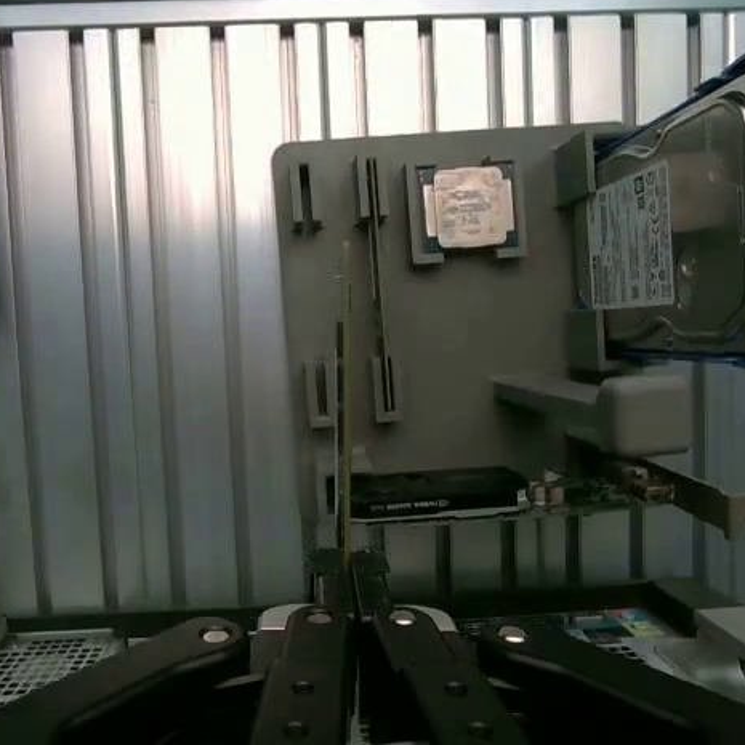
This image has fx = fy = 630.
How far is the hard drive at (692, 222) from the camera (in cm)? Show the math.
Actual span ≈ 10.2 cm
Edges: (686, 103), (700, 355)
Span in the image = √((700 − 686)² + (355 − 103)²) = 252 px
Distance = focal length × actual span ÷ span in the image = 630 × 10.2 ÷ 252 = 25.5 cm
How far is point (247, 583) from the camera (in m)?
0.370
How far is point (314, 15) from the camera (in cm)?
35.6
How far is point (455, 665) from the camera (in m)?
0.089
